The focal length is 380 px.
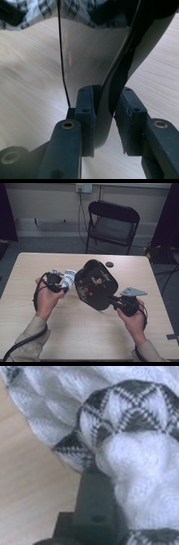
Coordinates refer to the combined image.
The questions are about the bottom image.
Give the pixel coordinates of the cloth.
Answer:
(133, 391)

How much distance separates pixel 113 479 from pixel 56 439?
20mm

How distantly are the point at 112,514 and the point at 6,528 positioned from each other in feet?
0.411

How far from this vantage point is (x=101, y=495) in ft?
0.277

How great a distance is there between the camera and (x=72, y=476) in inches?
8.04

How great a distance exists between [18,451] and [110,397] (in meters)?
0.132

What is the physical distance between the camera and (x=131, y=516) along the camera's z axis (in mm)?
79

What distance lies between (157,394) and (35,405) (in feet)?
0.098

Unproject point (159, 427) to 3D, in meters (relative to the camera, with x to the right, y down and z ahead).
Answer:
(0.016, -0.006, 0.084)

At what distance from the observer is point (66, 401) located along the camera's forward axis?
9.2cm

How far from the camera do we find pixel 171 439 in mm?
84

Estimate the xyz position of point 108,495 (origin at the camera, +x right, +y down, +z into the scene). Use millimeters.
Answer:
(4, 9, 84)

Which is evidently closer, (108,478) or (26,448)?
(108,478)

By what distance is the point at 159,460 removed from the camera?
81 mm

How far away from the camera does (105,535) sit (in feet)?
0.244

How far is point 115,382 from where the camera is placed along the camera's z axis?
8.6cm
